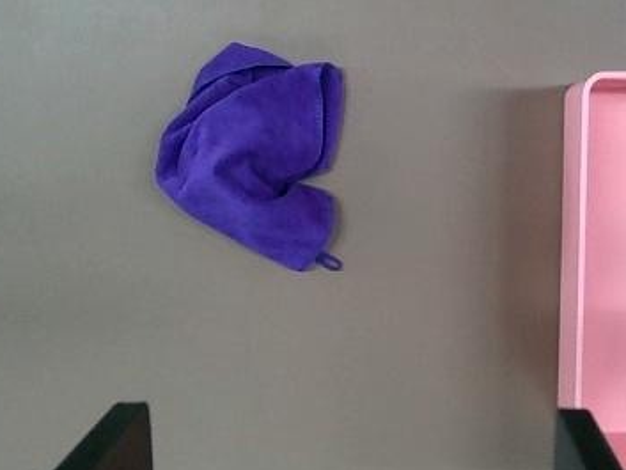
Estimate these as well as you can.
Give me the width of the purple cloth at x=256, y=128, please. Answer: about 13.6 cm
What depth does the camera see the purple cloth at x=256, y=128 at? Answer: about 52.2 cm
